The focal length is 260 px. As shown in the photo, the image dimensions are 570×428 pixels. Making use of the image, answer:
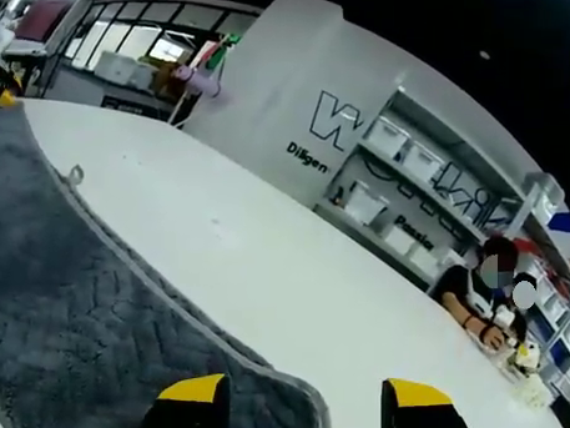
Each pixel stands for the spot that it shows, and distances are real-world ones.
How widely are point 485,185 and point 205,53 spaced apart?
3.102 meters

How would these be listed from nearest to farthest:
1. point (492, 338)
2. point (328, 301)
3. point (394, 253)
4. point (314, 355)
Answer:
point (314, 355) → point (328, 301) → point (492, 338) → point (394, 253)

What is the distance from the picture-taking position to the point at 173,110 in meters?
2.328

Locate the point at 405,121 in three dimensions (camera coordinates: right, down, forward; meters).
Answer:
(1.159, -0.957, 2.314)

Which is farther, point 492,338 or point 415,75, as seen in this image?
point 415,75

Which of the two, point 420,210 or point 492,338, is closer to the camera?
point 492,338

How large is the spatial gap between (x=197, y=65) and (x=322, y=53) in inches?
49.45

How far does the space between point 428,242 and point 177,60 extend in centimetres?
428.3

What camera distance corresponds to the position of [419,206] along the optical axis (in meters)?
2.401

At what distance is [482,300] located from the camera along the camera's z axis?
3.205 ft

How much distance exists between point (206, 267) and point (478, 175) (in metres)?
2.802

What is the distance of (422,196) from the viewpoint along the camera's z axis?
2.385 metres

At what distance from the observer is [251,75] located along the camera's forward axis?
100.22 inches

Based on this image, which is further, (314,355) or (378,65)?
(378,65)

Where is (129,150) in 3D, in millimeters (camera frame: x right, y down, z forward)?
(-313, -142, 460)

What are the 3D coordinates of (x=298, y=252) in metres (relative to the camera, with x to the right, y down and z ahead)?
(0.024, 0.068, 0.459)

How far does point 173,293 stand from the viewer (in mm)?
191

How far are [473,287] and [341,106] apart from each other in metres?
2.081

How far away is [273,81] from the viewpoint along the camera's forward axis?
253.8 centimetres

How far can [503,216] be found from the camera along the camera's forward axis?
7.072ft

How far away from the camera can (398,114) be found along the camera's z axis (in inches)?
92.01

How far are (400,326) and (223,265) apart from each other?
0.339m

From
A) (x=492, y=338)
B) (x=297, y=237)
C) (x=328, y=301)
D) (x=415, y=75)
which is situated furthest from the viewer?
(x=415, y=75)
